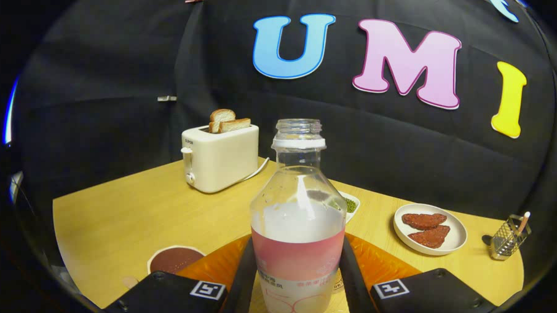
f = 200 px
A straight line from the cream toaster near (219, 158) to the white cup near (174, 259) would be 31.9 centimeters long.
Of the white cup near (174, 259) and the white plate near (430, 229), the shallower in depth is the white cup.
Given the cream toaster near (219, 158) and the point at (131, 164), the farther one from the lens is the point at (131, 164).
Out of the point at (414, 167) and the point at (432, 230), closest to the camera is the point at (432, 230).
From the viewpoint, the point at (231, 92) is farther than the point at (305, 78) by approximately 17.4 centimeters.
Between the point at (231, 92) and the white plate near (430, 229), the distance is 86.3 centimeters.
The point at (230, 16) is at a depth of 69.9 centimeters.
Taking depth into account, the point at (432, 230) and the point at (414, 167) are 25.9 centimeters apart.
